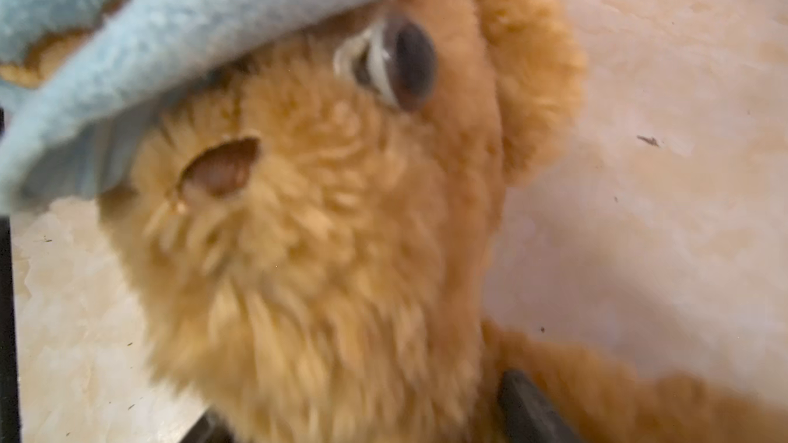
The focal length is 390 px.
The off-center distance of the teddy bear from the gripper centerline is 0.9 cm to the left.
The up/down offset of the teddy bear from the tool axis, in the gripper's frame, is 5.8 cm up.
